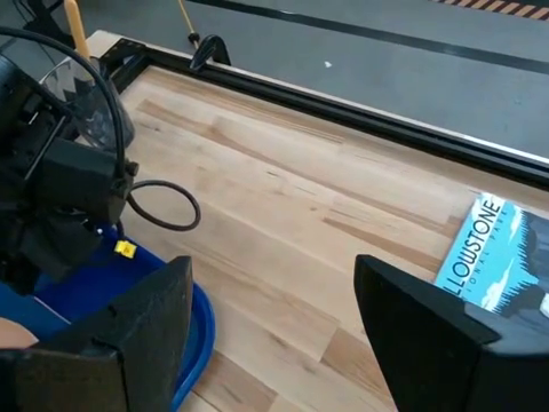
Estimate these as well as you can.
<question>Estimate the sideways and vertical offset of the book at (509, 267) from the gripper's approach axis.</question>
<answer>Right: 24.6 centimetres; down: 12.4 centimetres</answer>
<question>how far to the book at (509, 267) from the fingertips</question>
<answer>Around 35.1 centimetres</answer>
